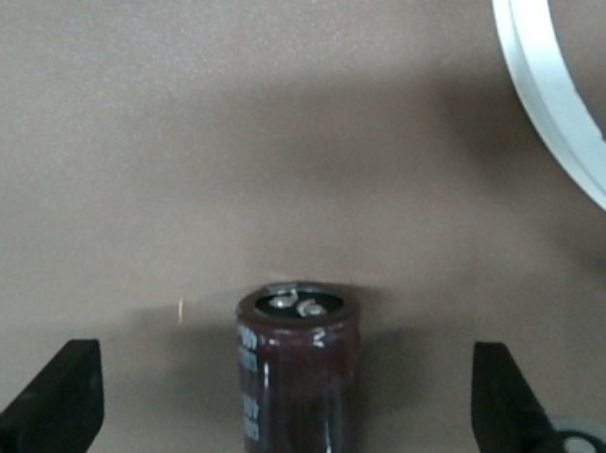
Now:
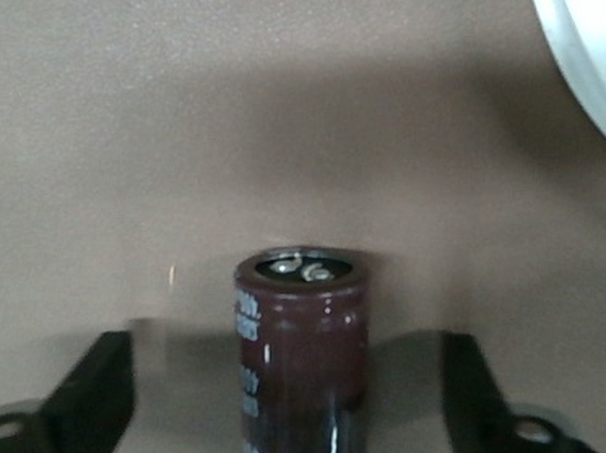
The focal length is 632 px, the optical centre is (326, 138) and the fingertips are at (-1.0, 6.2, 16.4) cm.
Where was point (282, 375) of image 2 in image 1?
[280, 403]
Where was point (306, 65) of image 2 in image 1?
[297, 87]
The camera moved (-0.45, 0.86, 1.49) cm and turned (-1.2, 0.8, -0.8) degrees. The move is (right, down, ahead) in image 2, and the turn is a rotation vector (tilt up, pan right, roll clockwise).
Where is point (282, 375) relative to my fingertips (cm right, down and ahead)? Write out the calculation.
Same point in image 1: (280, 403)
Lens distortion: small, but the point shifts too little to triangulate reliably
Depth: about 12.9 cm
Right of the camera = (x - centre x) * depth / focal length = (282 - 326) * 12.9 / 632 = -0.9 cm
Down from the camera = (y - centre y) * depth / focal length = (375 - 138) * 12.9 / 632 = 4.8 cm
From the fingertips = (right, down, depth) - fingertips = (-0.9, 4.8, 12.9) - (-1.0, 6.2, 16.4) = (0.1, -1.4, -3.5) cm
Between the fingers? maybe
